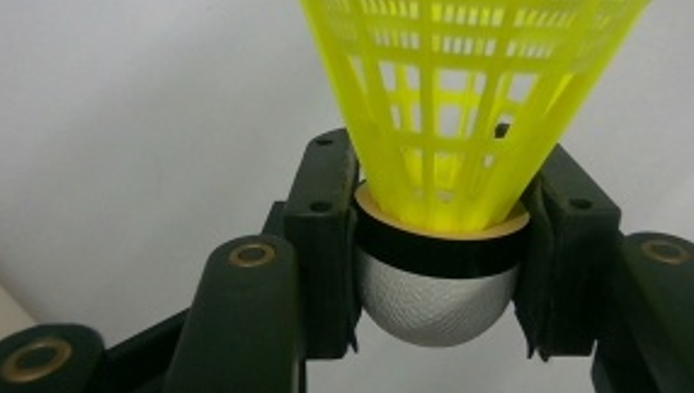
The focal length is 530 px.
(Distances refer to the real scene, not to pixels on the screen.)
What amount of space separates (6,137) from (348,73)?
0.537 feet

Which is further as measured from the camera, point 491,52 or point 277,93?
point 277,93

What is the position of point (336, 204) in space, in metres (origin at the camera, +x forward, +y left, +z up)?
(0.084, 0.002, -0.001)

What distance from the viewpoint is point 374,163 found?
0.268 feet

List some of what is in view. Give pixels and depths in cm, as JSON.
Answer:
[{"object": "shuttlecock", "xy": [447, 180], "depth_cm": 8.1}]

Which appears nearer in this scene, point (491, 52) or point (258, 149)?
point (491, 52)

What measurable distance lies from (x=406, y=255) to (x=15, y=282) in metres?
0.15

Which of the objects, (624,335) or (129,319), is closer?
(624,335)

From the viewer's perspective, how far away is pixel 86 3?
0.622 feet

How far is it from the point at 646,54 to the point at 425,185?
0.462 ft

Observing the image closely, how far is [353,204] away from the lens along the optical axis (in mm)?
91

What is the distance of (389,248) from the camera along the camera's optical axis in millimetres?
86

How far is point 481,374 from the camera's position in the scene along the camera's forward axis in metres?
0.17

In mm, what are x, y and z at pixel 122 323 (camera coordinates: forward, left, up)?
(178, 73, -42)

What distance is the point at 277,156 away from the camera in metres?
0.18

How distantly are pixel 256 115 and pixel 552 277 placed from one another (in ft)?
0.42

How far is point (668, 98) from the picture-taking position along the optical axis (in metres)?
0.17

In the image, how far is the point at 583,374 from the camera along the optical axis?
0.17 meters
